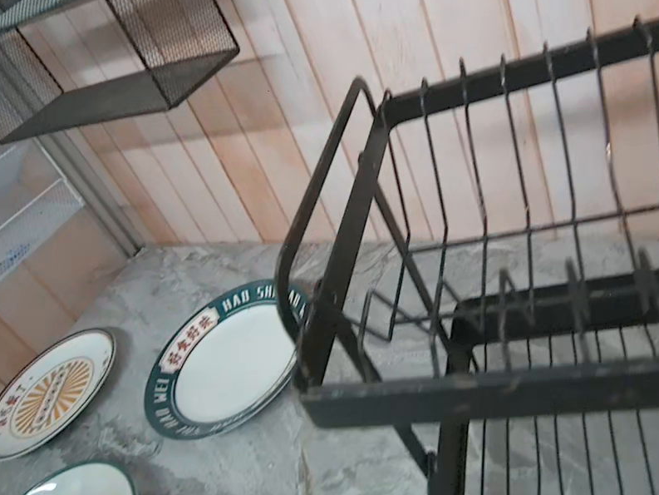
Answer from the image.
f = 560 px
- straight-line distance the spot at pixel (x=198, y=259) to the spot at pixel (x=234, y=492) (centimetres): 39.7
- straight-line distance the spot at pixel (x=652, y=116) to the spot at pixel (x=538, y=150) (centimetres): 10.5
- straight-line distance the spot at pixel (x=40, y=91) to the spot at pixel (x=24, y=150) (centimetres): 7.2
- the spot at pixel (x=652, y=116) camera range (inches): 17.8
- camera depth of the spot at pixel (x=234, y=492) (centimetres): 49.9
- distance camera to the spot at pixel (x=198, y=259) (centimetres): 83.4
